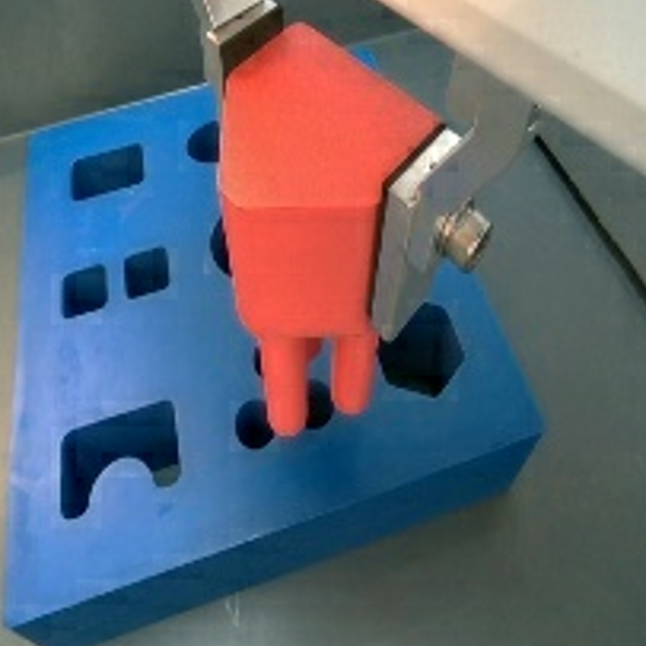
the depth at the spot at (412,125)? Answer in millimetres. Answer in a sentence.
Looking through the camera, the spot at (412,125) is about 123 mm away.

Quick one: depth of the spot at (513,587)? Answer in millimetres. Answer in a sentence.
The distance from the camera to the spot at (513,587) is 239 mm.

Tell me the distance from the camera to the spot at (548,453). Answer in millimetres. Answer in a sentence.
The estimated depth of the spot at (548,453) from the camera is 269 mm.

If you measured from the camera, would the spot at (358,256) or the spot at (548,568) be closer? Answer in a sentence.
In the depth comparison of the spot at (358,256) and the spot at (548,568), the closer one is the spot at (358,256).

